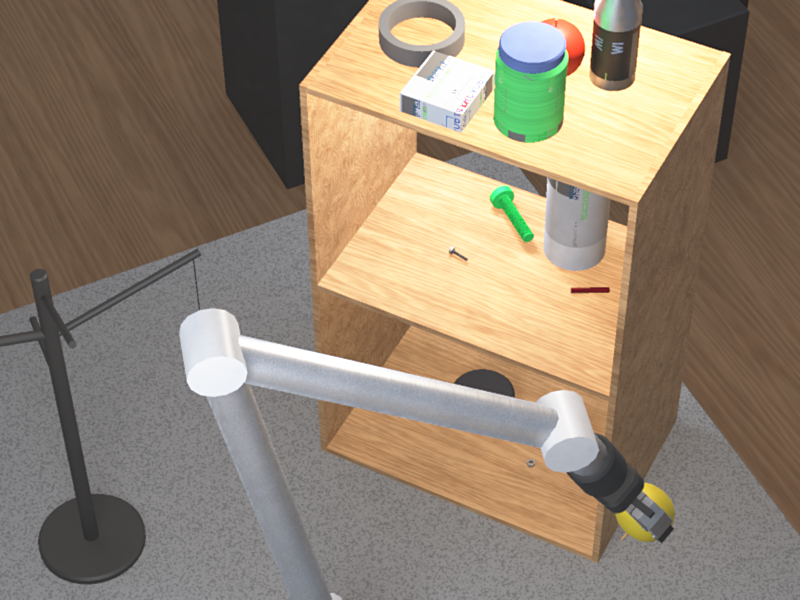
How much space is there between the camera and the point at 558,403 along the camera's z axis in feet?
6.80

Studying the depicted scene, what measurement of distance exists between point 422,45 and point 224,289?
2.505 ft

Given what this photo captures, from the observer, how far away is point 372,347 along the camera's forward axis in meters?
2.70

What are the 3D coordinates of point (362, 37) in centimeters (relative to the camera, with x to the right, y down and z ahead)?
(-4.2, -29.3, 226.0)

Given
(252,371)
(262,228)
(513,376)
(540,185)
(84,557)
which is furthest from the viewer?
(540,185)

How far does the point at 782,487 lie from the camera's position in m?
3.46

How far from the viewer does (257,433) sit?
2017mm

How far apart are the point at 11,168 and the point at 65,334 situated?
6.416 ft

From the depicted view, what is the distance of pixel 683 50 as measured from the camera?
2.24m

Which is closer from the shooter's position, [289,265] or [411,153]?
[411,153]

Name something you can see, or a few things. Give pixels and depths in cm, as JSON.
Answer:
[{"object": "bolt", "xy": [506, 203], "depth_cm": 249.7}, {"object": "jar", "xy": [530, 82], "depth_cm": 207.1}]

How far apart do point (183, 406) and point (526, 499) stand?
48.4 cm

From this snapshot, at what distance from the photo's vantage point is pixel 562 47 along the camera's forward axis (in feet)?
6.80

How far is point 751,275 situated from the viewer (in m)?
3.80

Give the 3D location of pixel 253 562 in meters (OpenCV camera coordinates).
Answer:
(-0.185, 0.332, 2.556)

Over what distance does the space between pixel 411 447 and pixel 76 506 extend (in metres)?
0.44

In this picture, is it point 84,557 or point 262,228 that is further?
point 262,228

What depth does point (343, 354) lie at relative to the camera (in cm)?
260.4
